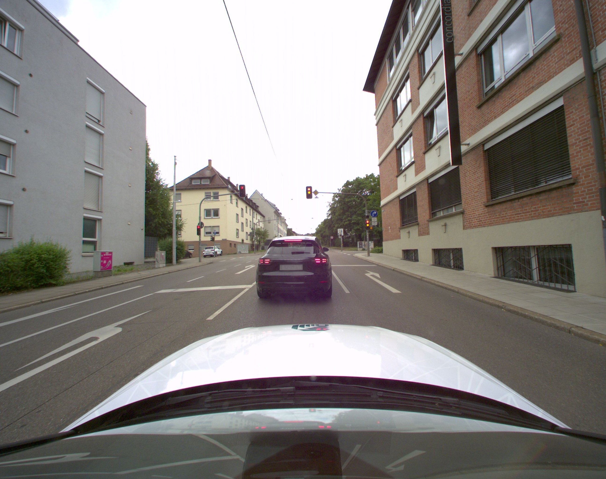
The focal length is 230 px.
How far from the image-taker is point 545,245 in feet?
21.1

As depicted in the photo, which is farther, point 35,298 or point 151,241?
point 151,241

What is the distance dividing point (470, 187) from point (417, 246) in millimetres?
5061

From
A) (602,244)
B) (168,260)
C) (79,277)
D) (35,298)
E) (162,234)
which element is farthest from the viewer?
(162,234)

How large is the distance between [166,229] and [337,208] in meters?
36.5

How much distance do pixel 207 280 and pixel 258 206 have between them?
2209 inches

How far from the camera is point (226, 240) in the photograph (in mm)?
37505

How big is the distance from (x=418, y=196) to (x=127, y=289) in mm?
14800

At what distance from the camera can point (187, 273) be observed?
508 inches

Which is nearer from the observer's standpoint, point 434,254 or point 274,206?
point 434,254

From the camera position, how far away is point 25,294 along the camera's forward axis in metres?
7.89

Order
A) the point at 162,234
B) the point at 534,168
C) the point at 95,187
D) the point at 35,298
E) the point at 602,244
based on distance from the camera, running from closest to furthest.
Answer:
the point at 602,244 → the point at 534,168 → the point at 35,298 → the point at 95,187 → the point at 162,234

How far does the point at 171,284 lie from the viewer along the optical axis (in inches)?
357

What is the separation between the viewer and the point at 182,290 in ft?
24.9

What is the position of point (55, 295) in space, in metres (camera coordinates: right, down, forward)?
(-8.39, 1.90, 7.56)

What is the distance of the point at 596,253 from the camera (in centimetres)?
510

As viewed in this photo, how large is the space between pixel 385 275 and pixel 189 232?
36124mm

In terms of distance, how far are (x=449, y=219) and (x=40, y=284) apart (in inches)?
680

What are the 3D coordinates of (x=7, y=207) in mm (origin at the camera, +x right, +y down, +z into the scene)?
(-13157, -1328, 9951)

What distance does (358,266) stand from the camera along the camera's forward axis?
12903 mm

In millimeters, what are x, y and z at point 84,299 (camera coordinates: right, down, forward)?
(-7070, 1923, 7182)

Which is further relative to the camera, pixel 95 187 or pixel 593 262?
pixel 95 187

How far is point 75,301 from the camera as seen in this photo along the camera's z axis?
6974 mm
